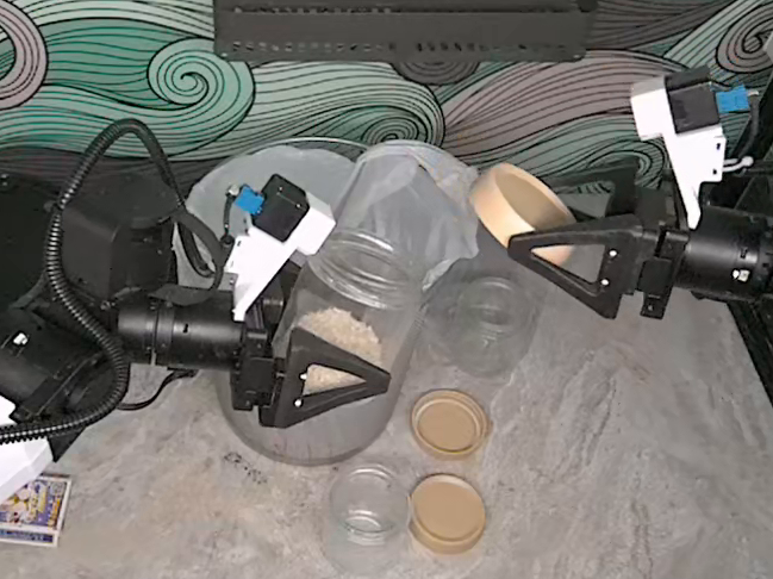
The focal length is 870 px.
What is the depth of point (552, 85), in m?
1.135
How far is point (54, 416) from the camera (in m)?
0.498
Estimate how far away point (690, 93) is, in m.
0.512
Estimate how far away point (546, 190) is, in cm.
62.2
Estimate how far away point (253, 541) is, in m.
0.917
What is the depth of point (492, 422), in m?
1.002
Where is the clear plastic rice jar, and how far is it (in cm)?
(491, 323), 99.5 cm
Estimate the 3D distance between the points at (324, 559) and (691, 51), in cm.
77.3
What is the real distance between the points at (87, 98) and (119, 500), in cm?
53.3
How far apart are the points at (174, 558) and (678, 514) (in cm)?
54.2
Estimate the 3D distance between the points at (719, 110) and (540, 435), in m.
0.562
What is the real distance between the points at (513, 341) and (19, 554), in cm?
59.4
